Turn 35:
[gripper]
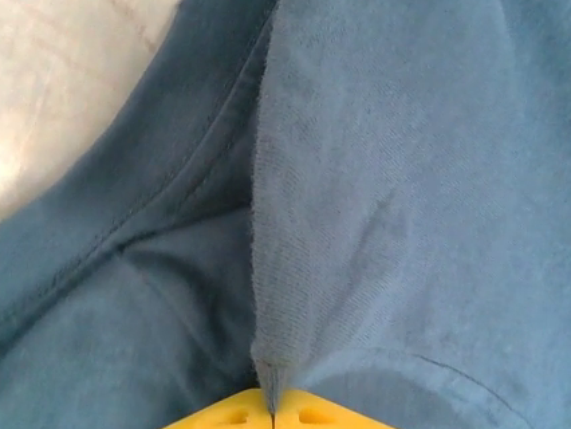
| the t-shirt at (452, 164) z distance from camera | 5.6 inches |
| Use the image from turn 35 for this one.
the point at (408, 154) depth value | 5.3 inches |
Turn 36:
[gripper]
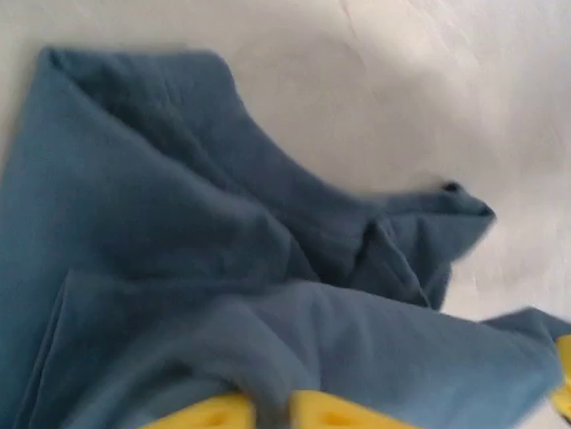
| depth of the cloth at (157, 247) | 6.3 inches |
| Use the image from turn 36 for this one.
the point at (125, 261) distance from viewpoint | 6.1 inches |
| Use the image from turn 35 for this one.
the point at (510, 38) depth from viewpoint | 5.5 inches |
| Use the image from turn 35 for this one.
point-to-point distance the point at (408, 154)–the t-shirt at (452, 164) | 0.6 inches |
